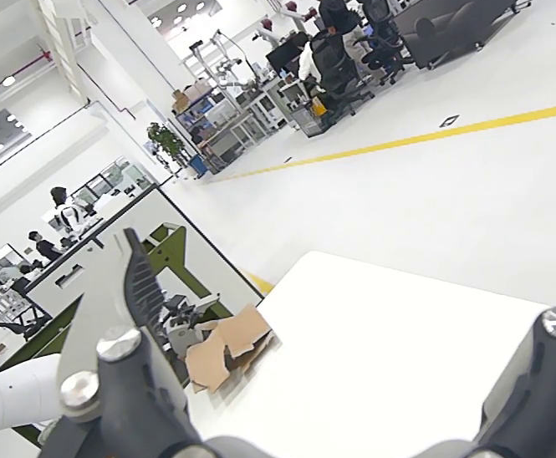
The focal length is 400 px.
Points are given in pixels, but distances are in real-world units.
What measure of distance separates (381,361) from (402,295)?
9.9cm

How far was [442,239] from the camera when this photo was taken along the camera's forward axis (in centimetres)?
150.6

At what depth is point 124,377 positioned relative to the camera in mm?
81

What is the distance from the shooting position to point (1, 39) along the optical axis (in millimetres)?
5522

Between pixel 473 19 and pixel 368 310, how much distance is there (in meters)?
2.65

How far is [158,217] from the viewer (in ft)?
5.41

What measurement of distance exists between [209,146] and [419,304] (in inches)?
179.81

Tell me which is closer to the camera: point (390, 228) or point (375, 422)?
point (375, 422)

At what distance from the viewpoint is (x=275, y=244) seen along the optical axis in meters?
2.50

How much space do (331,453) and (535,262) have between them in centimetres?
102.6

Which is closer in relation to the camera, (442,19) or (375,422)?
(375,422)

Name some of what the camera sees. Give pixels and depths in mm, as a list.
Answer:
- distant carton (225, 348): 692 mm

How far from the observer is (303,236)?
7.535 feet

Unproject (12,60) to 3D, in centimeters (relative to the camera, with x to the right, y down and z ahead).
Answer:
(-352.7, -224.8, 574.9)

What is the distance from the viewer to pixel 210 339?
726mm

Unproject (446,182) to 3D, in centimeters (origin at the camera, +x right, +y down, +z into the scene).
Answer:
(79.1, -22.1, 176.7)

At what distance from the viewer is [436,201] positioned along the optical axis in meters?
1.72

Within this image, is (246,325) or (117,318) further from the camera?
(246,325)
